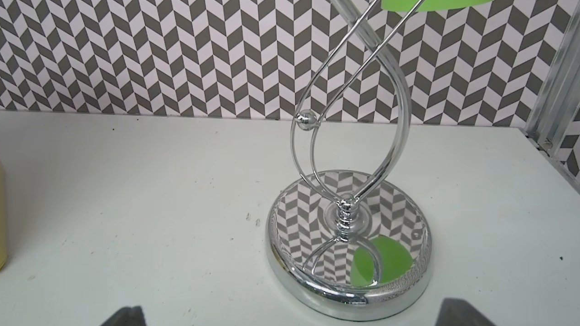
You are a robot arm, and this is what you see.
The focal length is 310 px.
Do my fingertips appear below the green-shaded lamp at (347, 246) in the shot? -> yes
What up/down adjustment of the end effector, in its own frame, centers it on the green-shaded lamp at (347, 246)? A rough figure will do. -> 4 inches down
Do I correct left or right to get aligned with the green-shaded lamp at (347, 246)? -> right
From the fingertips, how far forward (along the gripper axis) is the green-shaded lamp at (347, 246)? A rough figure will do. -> about 5 inches
